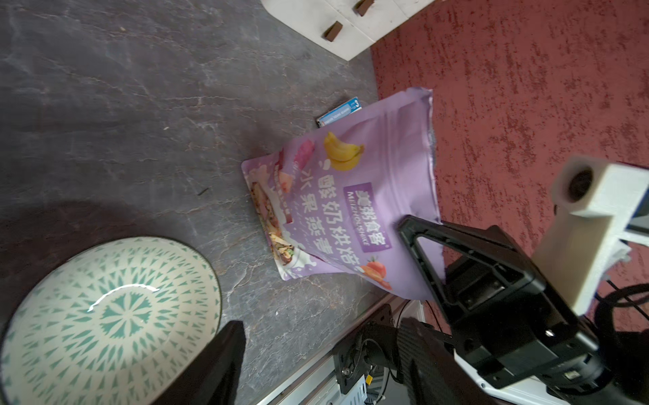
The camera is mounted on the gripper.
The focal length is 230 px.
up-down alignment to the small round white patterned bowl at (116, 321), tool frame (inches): 3.1 down
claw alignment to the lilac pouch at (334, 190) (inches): 0.4 right / 0.2 up
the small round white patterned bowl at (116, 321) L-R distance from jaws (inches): 6.6 left
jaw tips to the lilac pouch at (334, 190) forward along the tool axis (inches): 4.7
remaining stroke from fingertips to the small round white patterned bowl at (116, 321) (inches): 2.4
